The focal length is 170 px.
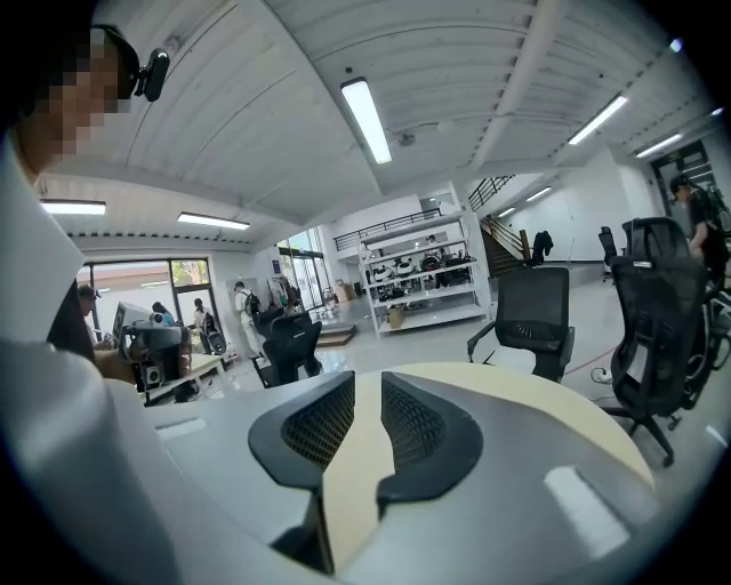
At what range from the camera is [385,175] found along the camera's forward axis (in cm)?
276.6

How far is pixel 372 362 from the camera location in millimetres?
2253

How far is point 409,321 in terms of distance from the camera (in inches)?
120.72

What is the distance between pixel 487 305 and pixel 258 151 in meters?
3.988

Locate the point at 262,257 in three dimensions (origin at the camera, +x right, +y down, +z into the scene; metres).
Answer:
(-3.039, -0.882, 4.422)

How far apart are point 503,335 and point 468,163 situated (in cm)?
333.9

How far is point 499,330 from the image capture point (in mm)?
1004

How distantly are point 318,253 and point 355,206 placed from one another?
6.534 feet

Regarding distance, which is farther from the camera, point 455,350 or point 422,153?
point 422,153

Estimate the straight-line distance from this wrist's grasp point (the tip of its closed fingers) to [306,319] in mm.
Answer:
1315

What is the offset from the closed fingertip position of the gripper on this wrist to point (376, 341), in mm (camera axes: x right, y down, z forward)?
(144, 879, 2865)

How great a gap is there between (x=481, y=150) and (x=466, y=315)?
2.819 metres

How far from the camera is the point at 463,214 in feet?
8.741

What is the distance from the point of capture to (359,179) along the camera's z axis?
2.688 m

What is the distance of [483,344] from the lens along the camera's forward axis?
6.282 feet

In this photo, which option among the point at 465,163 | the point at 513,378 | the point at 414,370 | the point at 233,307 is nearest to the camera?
the point at 513,378

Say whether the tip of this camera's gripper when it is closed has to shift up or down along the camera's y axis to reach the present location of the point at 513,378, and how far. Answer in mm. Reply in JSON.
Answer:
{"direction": "down", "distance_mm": 233}

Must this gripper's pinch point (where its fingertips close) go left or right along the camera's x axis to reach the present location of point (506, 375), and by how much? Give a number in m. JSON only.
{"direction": "right", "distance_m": 0.461}

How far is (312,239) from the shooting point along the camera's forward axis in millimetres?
4753

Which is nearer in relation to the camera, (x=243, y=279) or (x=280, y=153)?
(x=280, y=153)

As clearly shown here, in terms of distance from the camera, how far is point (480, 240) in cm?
270.5

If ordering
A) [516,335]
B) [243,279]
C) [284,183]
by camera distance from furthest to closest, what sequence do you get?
[243,279], [284,183], [516,335]

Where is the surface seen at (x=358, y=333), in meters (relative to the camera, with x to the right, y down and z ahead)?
(-0.222, 0.943, 3.563)

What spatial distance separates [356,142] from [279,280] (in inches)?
162.11

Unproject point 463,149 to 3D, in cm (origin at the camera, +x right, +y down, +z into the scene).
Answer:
(155.3, -229.4, 215.5)

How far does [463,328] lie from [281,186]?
3636 millimetres
